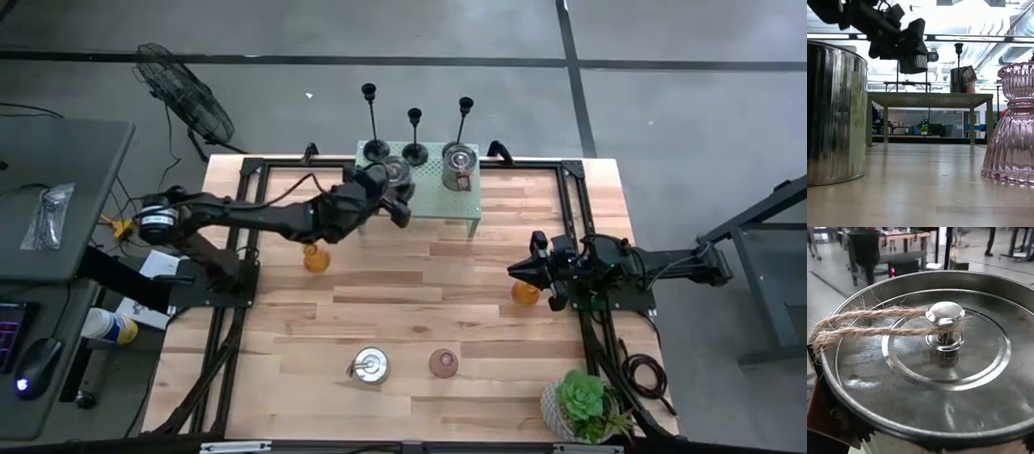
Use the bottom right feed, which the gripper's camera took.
Hand cam up/down from the gripper axis for the lidded silver tin at (951, 353) = up
